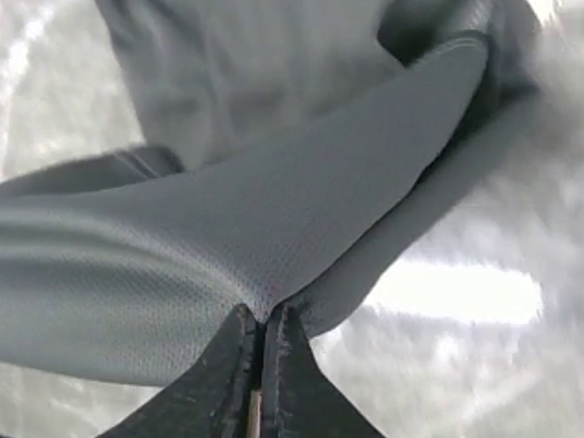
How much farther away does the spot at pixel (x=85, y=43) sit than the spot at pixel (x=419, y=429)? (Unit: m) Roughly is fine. 0.07 meters
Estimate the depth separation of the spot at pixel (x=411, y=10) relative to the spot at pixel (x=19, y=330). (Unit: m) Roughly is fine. 0.10 meters
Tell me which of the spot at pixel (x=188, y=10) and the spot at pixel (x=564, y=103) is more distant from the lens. the spot at pixel (x=188, y=10)
